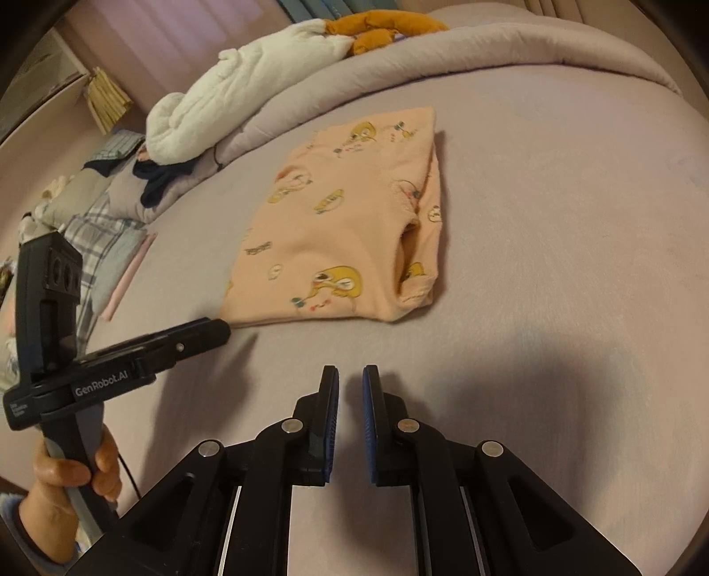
- the point at (206, 332)-the point at (472, 441) closer to camera: point at (472, 441)
- the point at (517, 245) distance to camera (inches): 5.3
- 3D dist the point at (458, 438) to the point at (517, 245) (inches): 4.3
- more distant of the point at (318, 218) / the point at (137, 394): point at (137, 394)
- the point at (495, 231) depth (from camera) (inches): 5.7
